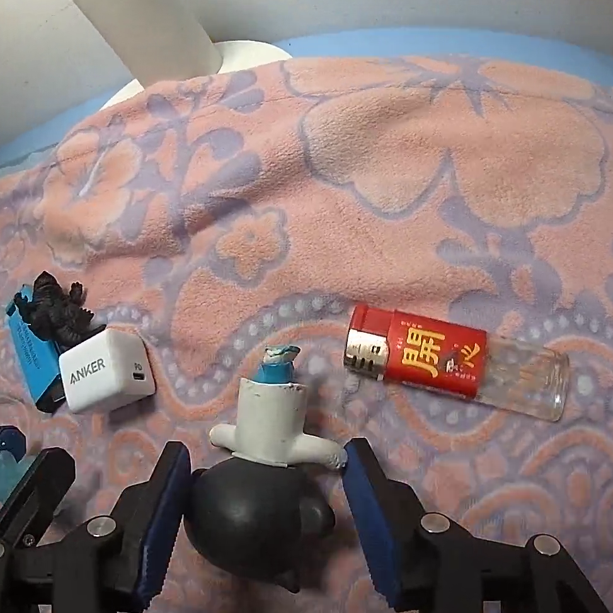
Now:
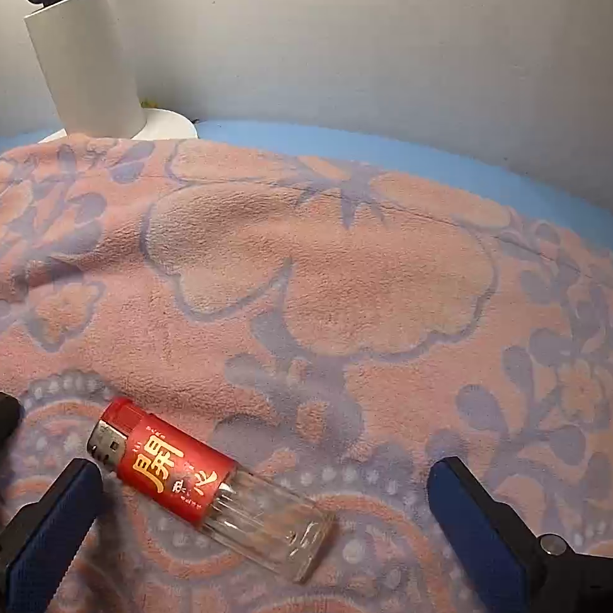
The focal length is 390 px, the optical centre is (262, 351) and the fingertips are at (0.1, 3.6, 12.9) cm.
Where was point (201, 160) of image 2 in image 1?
[318, 75]
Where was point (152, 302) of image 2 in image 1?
[342, 212]
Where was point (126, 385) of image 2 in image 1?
[357, 292]
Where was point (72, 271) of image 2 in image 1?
[236, 206]
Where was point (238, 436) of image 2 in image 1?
[470, 311]
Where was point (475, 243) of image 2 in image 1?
[580, 115]
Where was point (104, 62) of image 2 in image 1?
[169, 6]
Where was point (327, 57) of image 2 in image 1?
out of view
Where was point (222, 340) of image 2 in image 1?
[422, 232]
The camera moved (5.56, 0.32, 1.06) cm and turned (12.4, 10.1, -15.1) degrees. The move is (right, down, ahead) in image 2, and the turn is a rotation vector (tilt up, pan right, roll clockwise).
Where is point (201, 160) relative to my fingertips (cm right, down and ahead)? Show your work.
Match in image 1: (318, 75)
Lens distortion: too large to triangulate
Depth ≈ 17.0 cm
Right of the camera ≈ -2.9 cm
Down from the camera ≈ -9.2 cm
Offset = (right, down, depth) - fingertips = (-2.9, -9.2, 17.0) - (0.1, 3.6, 12.9) = (-3.0, -12.8, 4.1) cm
Would the fingertips close on that exact spot? no
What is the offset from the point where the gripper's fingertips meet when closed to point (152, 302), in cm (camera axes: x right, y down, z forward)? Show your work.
Match in image 1: (342, 212)
Lens distortion: small
Corrected for the turn = (342, 212) rotated by (-12.4, -10.1, 15.1) degrees = (291, 318)
Parallax in x = 291 - 152 = 139 px
Pixels from centre = 291 - 262 = 29 px
Depth = (focal length * move right - pixels from centre * move ahead) / parallax = (390 * 5.56 - 29 * 1.06) / 139 = (2168.4 - 30.74) / 139 = 2137.66 / 139 = 15.4 cm
Right of the camera ≈ -4.5 cm
Down from the camera ≈ -2.0 cm
Offset = (right, down, depth) - fingertips = (-4.5, -2.0, 15.4) - (0.1, 3.6, 12.9) = (-4.6, -5.6, 2.5) cm
Would the fingertips close on that exact spot? no
